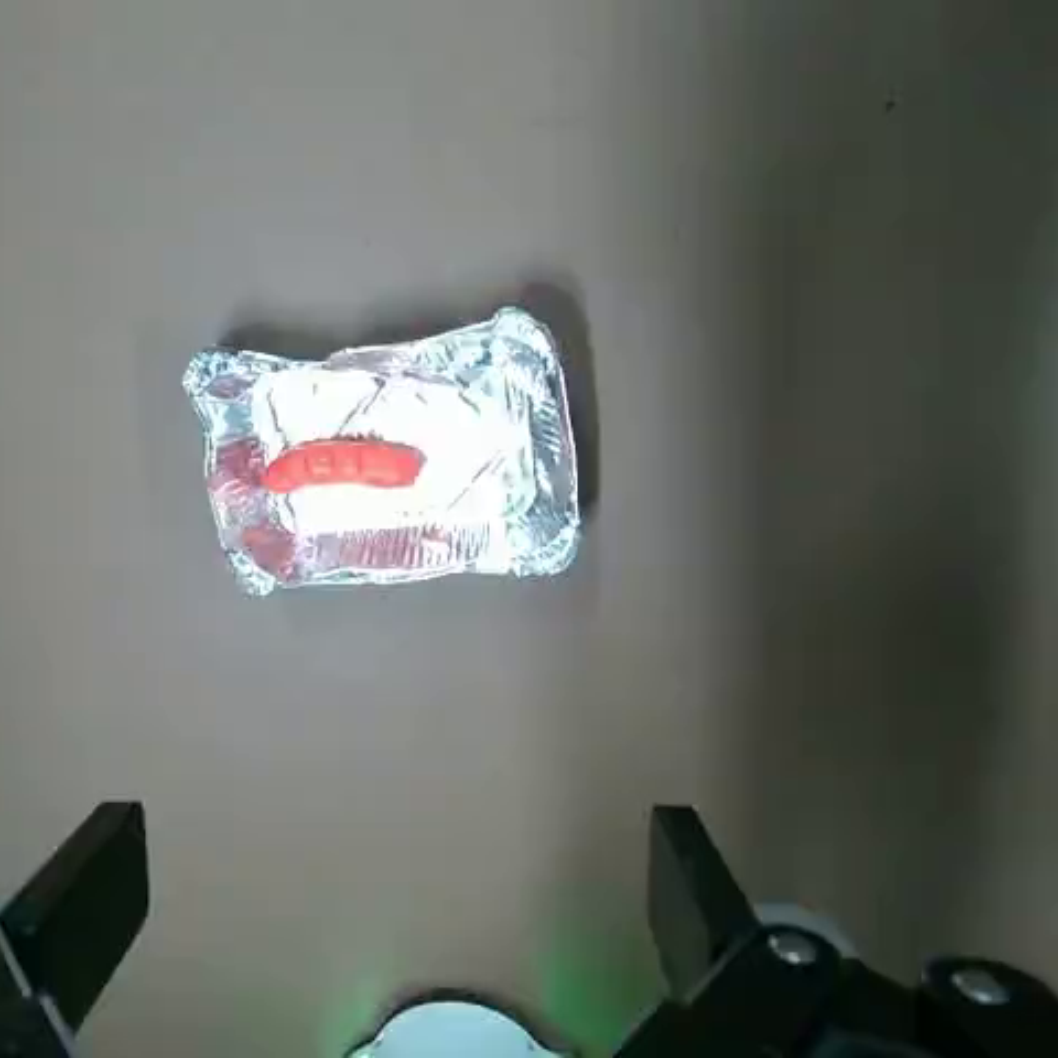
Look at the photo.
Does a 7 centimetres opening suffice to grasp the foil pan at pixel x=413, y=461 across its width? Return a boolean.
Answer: False
